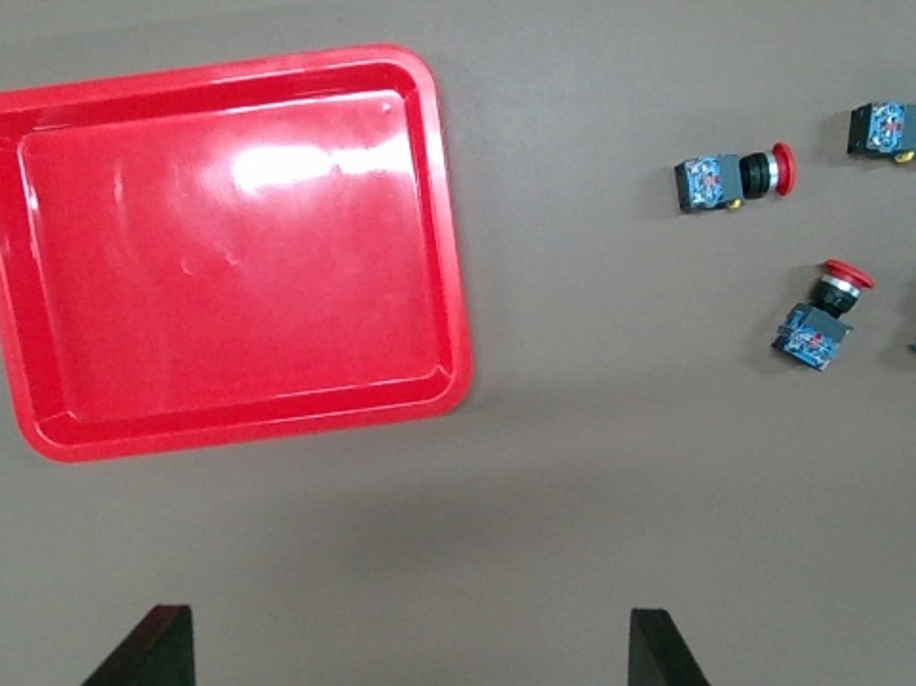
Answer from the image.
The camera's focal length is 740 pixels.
Question: How does the arm need to move the fingertips, in the gripper frame, to reach the red tray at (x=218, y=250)?
Answer: Left: 0.169 m, up: 0.097 m and forward: 0.389 m.

